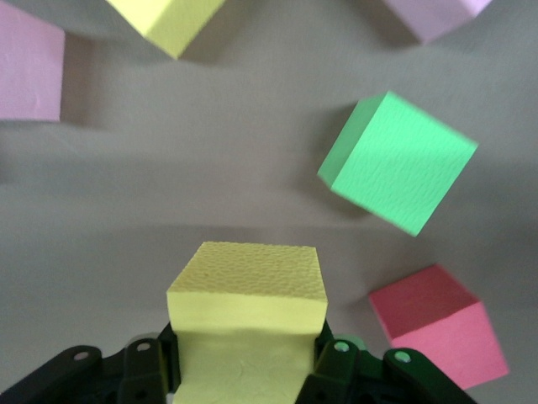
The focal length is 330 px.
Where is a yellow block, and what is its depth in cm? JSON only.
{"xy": [247, 303], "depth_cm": 12.3}
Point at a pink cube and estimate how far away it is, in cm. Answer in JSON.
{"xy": [430, 18], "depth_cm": 19.6}
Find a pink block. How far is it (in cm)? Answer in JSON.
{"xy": [429, 315], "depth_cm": 21.4}
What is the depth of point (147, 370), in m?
0.097
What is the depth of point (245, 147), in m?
0.240
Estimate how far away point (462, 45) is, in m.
0.222
